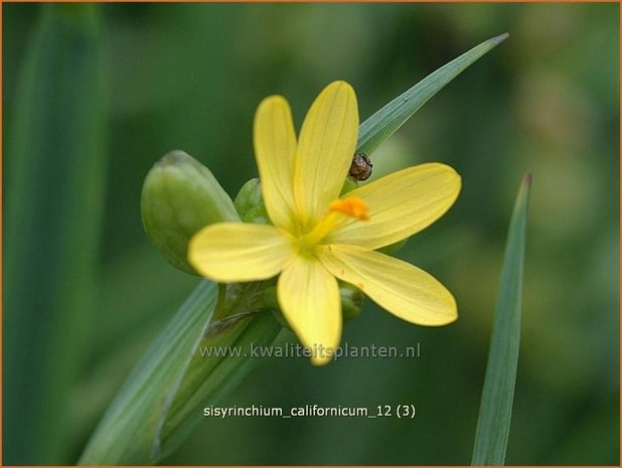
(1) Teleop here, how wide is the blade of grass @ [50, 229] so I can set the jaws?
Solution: Probably around 0.9 cm.
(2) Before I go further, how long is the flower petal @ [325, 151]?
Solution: Around 1.2 cm long.
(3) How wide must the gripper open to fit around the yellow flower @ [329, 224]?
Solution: Maybe 2.1 cm.
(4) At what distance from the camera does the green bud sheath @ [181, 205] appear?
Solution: Roughly 11.1 cm from the viewpoint.
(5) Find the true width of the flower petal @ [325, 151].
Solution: I'd say 0.4 cm.
